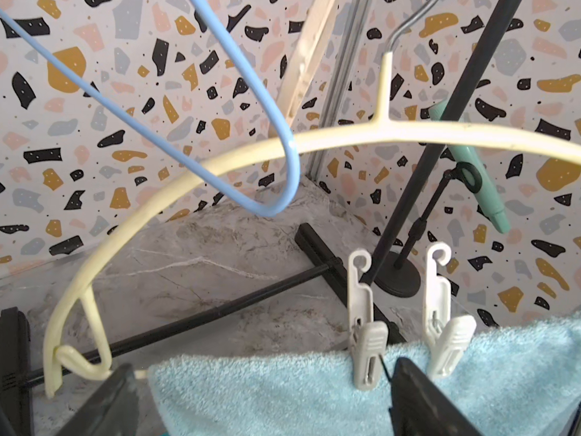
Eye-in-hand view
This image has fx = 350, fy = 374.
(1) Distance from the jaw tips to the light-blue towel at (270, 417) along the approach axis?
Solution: 7.4 centimetres
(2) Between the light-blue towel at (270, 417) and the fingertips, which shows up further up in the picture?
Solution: The fingertips
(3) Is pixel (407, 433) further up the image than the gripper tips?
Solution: No
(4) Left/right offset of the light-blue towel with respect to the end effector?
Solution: Right by 0.5 centimetres
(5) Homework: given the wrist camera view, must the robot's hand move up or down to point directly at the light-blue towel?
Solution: Down
